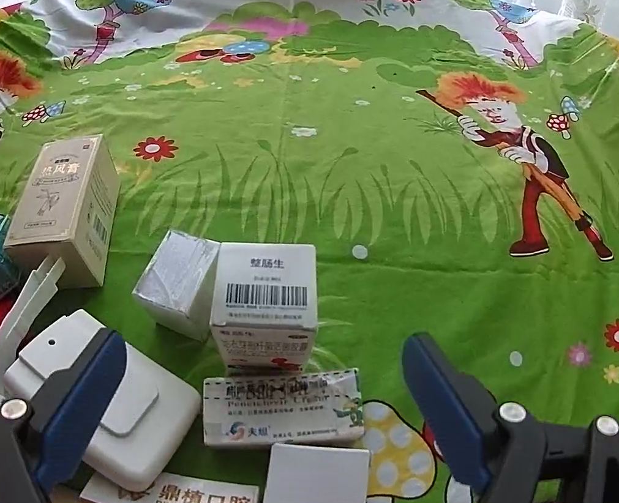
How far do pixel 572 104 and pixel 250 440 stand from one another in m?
0.445

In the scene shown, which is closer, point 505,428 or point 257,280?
point 505,428

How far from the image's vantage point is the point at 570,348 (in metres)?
0.201

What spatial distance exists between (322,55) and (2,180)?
37.0 centimetres

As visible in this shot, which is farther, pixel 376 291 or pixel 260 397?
pixel 376 291

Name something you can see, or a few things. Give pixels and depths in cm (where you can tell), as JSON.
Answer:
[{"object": "cream box", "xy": [278, 409], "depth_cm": 16.0}, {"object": "white plastic stand", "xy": [119, 401]}, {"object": "cloth", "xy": [321, 140], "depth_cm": 29.9}]

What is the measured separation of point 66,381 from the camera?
7.6 cm

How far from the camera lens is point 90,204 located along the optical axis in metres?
0.201

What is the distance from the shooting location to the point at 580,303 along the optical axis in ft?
0.723

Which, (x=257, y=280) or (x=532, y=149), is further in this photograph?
(x=532, y=149)

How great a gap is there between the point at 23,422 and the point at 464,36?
56.6 cm

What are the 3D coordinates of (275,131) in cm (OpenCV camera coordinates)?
(-2.8, -10.0, 30.5)

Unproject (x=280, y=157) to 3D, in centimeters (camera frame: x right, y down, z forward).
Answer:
(-2.2, -7.3, 28.5)

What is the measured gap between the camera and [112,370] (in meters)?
0.095

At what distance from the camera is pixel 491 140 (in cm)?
31.7

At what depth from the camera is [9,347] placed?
0.137 meters

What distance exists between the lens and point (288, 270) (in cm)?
14.9

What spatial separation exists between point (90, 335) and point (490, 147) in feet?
1.120
